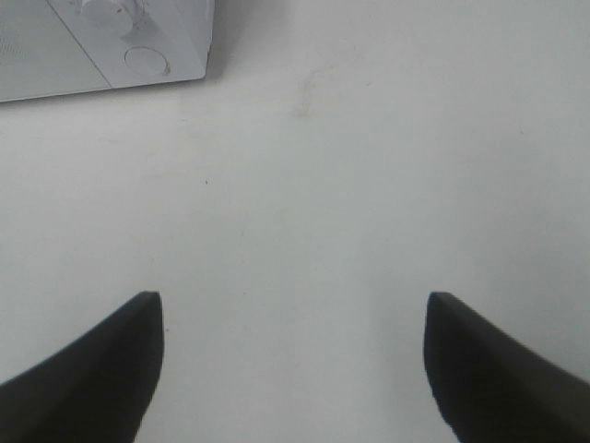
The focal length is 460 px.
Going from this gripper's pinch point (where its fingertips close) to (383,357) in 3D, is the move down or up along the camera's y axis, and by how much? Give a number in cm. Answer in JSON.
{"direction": "down", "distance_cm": 7.4}

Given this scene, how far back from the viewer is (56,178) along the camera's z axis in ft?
1.38

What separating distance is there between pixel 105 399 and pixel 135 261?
0.30 metres

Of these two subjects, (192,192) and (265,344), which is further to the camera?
(192,192)

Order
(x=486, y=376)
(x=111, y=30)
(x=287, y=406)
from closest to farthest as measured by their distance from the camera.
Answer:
1. (x=486, y=376)
2. (x=287, y=406)
3. (x=111, y=30)

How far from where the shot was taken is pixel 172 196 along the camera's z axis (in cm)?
39.6

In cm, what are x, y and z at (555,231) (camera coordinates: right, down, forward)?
(19.0, 2.0, 33.8)

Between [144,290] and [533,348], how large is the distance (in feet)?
0.92

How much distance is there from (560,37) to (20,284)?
509 millimetres

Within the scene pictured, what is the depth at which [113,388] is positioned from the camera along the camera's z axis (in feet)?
0.29

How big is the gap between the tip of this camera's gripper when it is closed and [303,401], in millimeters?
216

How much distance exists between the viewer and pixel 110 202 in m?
0.40

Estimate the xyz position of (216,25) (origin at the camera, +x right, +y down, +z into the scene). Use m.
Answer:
(-0.081, -0.184, 0.479)

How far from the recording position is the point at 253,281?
35.2 centimetres

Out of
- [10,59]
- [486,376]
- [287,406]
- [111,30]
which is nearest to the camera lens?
[486,376]

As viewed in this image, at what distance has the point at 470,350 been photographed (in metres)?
0.10

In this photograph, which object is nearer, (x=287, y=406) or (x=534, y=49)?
(x=287, y=406)

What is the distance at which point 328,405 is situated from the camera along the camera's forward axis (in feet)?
1.01

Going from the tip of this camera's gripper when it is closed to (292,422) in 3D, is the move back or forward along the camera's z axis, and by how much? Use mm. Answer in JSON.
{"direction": "forward", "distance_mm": 186}

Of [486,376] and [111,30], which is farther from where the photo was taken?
[111,30]

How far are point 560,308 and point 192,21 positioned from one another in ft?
1.18

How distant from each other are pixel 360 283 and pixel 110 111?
0.29 m

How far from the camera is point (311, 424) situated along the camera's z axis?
30.4 centimetres

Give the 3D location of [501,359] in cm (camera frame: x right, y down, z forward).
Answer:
(3.8, 2.9, 8.6)

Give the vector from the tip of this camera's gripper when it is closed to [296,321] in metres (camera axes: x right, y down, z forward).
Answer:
(0.001, 0.055, 0.214)

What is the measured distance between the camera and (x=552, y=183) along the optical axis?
35.5cm

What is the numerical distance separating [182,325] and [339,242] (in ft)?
0.44
